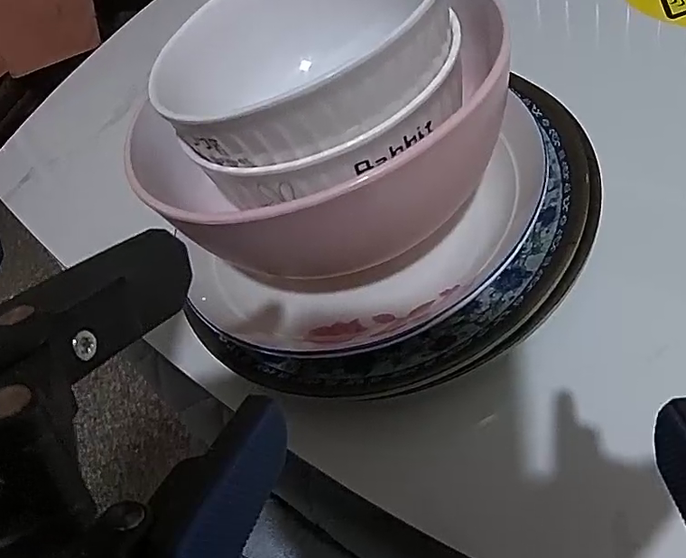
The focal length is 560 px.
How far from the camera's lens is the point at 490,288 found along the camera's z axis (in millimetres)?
192

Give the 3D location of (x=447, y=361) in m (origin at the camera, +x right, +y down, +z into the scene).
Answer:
(0.036, 0.029, 0.189)

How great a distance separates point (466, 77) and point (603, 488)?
15.8 cm

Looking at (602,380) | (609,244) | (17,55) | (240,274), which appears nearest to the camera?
(602,380)

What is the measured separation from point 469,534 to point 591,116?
21.6 centimetres

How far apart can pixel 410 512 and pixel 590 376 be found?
86 mm

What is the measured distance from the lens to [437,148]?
6.06 inches

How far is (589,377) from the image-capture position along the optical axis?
0.631 ft

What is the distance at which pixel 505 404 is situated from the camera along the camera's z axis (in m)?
0.200

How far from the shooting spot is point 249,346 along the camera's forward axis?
207mm

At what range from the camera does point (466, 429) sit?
0.658 feet

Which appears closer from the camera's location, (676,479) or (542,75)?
(676,479)

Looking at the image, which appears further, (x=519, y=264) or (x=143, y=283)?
(x=519, y=264)

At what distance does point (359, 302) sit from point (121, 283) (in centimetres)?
13.4

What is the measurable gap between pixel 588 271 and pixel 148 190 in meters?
0.175

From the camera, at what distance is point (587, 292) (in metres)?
0.211

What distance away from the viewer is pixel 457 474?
19.2cm

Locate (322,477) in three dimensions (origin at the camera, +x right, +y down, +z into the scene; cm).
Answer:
(-1.1, 8.0, 21.7)

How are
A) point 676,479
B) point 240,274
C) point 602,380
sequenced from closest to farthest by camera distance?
1. point 676,479
2. point 602,380
3. point 240,274

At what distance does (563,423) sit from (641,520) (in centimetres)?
4.7

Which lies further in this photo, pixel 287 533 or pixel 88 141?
pixel 88 141

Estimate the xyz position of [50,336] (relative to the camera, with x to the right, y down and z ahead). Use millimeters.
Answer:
(-48, 10, 81)

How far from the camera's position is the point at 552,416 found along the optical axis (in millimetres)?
190
